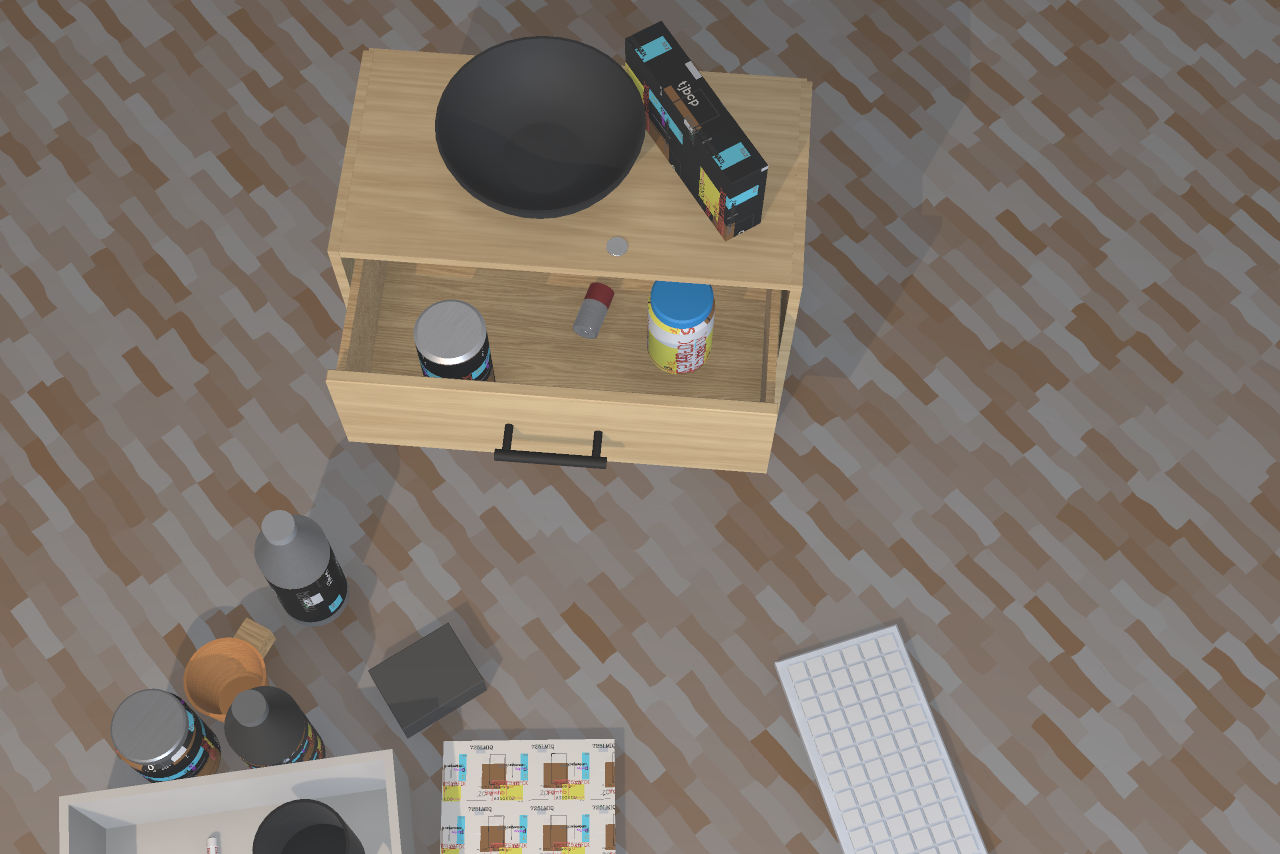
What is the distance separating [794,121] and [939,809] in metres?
0.670

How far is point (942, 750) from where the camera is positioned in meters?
1.642

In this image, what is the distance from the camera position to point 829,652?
168.1cm

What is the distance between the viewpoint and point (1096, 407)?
180.6 centimetres

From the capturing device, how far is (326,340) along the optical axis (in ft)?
6.020

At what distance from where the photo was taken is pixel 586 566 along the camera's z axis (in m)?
1.731

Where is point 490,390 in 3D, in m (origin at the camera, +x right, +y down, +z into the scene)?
(-0.132, -0.032, 1.485)

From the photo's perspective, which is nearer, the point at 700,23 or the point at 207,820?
the point at 207,820

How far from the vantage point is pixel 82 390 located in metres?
1.809

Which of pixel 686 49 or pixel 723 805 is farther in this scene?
pixel 686 49

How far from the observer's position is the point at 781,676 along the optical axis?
1.672 metres

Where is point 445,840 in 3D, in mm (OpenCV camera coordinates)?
(-185, 392, 1599)

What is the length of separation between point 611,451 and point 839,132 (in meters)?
0.575

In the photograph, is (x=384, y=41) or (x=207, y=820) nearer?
(x=207, y=820)

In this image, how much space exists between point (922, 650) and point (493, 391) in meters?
0.531

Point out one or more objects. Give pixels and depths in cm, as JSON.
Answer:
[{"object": "box", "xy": [697, 132], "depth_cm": 146.4}, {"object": "can", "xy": [453, 342], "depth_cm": 151.7}]

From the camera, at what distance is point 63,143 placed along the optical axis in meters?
1.936

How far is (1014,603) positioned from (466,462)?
585mm
